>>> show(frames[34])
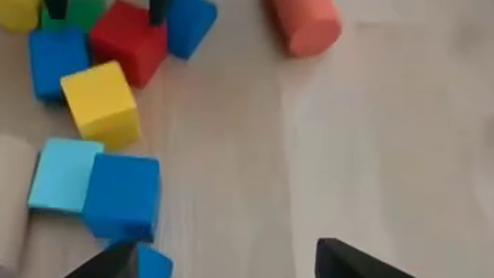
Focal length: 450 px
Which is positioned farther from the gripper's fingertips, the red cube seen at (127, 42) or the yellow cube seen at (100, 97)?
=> red cube
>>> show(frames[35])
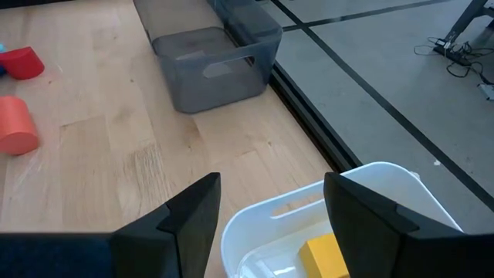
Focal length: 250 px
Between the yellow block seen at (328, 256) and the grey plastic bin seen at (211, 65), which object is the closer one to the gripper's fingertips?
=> yellow block
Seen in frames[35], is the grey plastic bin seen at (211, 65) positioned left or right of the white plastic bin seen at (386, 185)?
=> left
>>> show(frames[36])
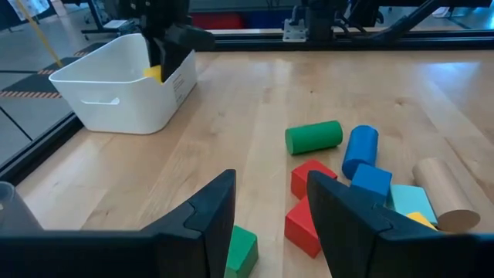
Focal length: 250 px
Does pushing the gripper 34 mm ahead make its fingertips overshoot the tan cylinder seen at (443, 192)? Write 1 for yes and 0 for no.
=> 0
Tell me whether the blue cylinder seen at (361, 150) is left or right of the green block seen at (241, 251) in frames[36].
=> right
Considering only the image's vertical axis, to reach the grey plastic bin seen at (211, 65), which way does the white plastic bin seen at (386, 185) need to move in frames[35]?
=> up
